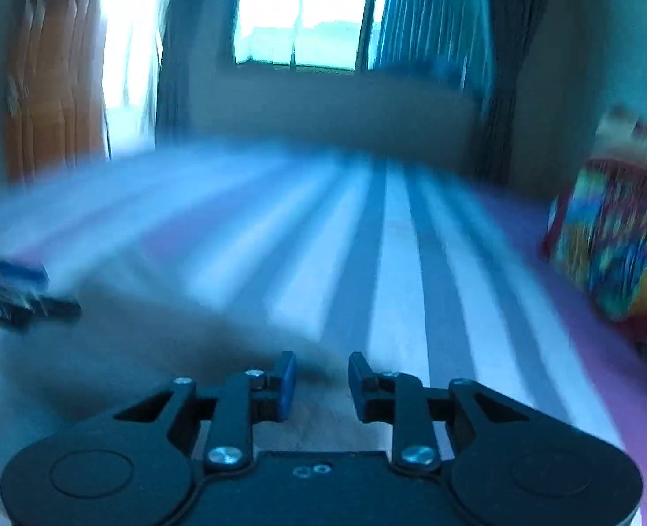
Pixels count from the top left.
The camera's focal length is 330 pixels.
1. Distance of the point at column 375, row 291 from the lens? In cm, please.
Maybe 35.9 centimeters.
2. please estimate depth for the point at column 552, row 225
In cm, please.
Its depth is about 64.3 centimeters.
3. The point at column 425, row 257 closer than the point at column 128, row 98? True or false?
true
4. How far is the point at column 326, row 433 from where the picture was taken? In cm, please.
About 17.1 centimeters.
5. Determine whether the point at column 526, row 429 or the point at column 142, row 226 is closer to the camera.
The point at column 526, row 429, I think.
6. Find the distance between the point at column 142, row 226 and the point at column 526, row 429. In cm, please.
About 50.9 centimeters apart.
